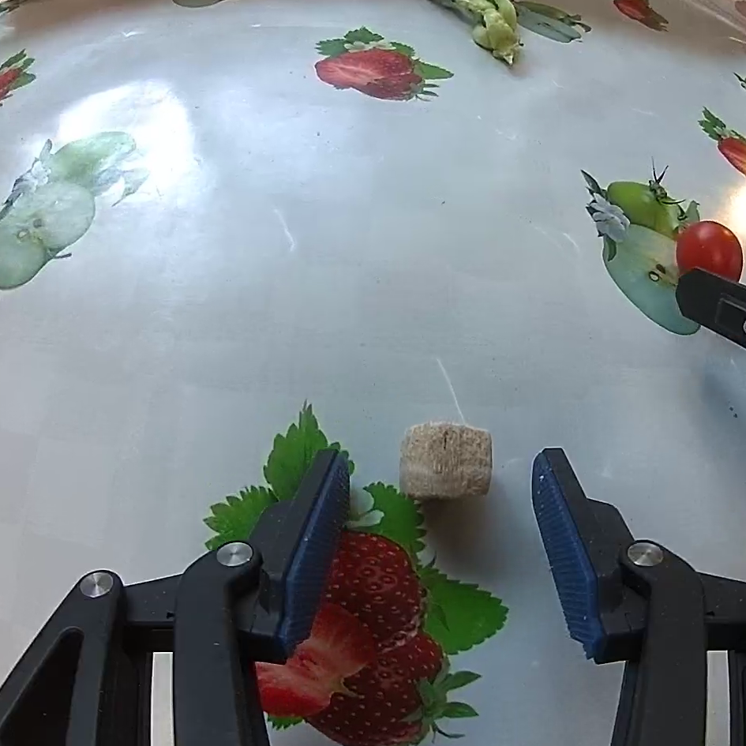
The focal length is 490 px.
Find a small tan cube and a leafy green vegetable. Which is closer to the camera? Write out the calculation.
Small tan cube: at (446, 462), depth: about 11.1 cm
Leafy green vegetable: at (484, 4), depth: about 27.4 cm
Comparison: 11.1 < 27.4
Closer to the camera: small tan cube
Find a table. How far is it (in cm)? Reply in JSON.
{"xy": [275, 260], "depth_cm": 15.8}
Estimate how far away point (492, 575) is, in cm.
12.1
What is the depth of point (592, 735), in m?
0.098
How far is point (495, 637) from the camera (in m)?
0.111
